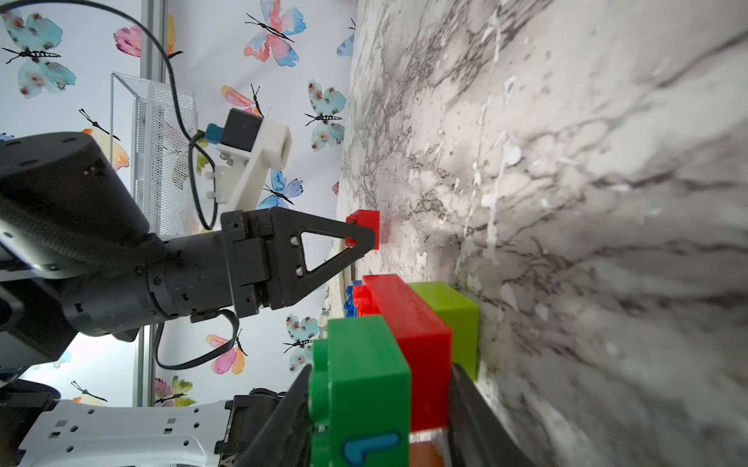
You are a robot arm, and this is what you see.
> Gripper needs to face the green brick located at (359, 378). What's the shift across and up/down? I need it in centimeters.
0.4 to the left; 3.3 up
